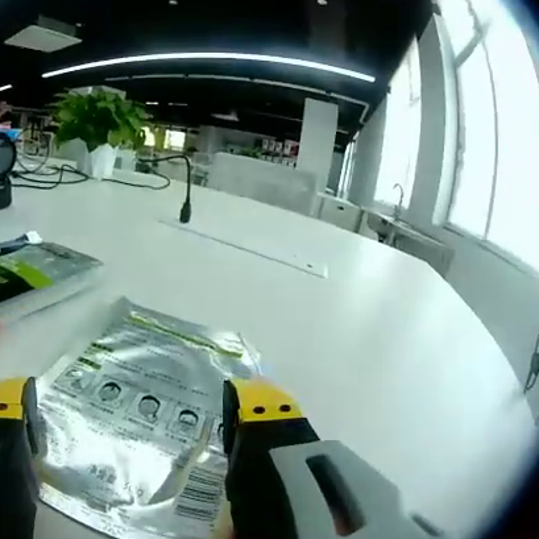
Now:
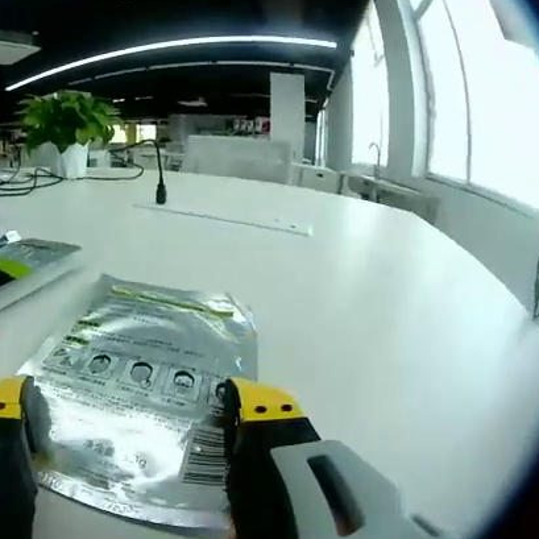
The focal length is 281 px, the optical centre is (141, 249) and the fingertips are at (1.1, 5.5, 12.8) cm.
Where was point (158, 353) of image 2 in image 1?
[167, 389]
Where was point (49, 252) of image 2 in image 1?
[69, 263]
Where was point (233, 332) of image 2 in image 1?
[240, 374]
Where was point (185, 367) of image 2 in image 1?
[190, 405]
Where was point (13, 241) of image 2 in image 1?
[34, 243]
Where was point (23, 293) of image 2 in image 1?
[40, 304]
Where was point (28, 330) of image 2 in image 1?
[42, 344]
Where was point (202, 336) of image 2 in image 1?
[209, 375]
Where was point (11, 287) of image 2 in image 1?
[29, 297]
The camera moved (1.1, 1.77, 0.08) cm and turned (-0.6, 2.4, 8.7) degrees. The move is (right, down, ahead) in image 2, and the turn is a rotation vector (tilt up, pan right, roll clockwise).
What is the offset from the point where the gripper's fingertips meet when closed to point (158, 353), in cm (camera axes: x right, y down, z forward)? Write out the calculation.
Match in image 1: (167, 389)
Lens distortion: too large to triangulate
Depth by eye ≈ 14.6 cm
Right of the camera ≈ 1.0 cm
Down from the camera ≈ 5.7 cm
From the fingertips = (right, down, depth) - fingertips = (1.0, 5.7, 14.6) - (1.1, 5.5, 12.8) = (-0.1, 0.2, 1.8) cm
If I closed now, would that point be between the fingertips? no
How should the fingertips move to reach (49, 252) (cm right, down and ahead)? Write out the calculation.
Match in image 1: (69, 263)
Lens distortion: small
Without the rotation = (69, 263) rotated by (0.6, -2.4, -8.7) degrees = (59, 272)
Shift in y = 272 - 252 = 20 px
Pixels from centre = 272 - 249 = 23 px
Depth = (focal length · move down - pixels from centre · move ahead) / shift = (281 · 1.77 - 23 · 0.08) / 20 = (497.37 - 1.84) / 20 = 495.53 / 20 = 24.8 cm
Right of the camera ≈ -8.4 cm
Down from the camera ≈ 0.3 cm
From the fingertips = (right, down, depth) - fingertips = (-8.4, 0.3, 24.8) - (1.1, 5.5, 12.8) = (-9.5, -5.2, 12.0) cm
If I closed now, would that point be between the fingertips? no
